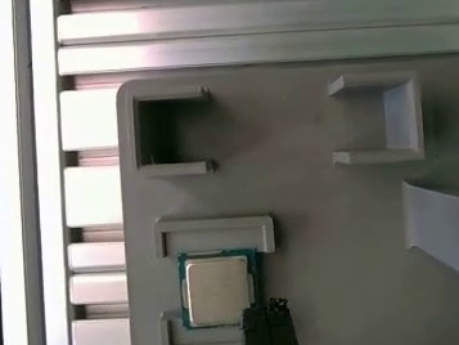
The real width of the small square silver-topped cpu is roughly 0.03 m.
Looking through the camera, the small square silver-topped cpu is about 0.24 m away.
